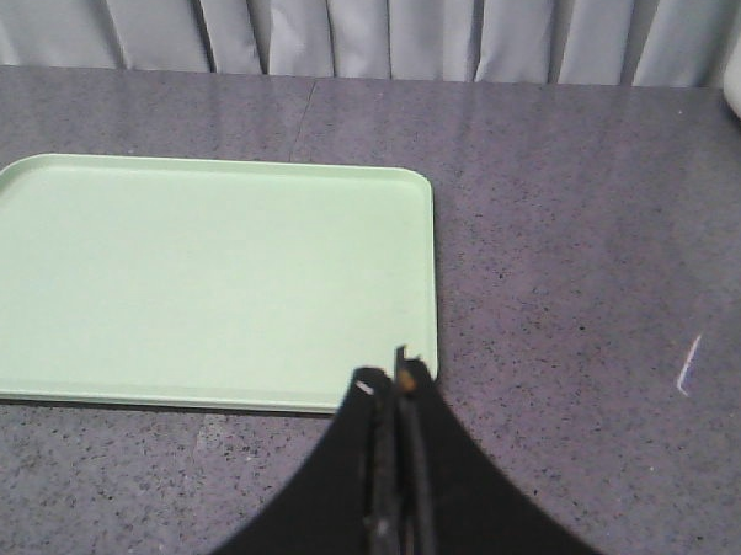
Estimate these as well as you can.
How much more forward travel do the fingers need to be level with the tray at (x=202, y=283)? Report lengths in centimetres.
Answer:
30
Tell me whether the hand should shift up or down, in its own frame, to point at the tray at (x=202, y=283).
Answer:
down
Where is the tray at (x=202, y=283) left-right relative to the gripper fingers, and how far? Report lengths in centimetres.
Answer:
left: 13
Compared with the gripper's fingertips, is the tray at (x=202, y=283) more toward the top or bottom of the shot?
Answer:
top
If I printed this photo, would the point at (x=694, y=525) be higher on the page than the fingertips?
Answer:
no
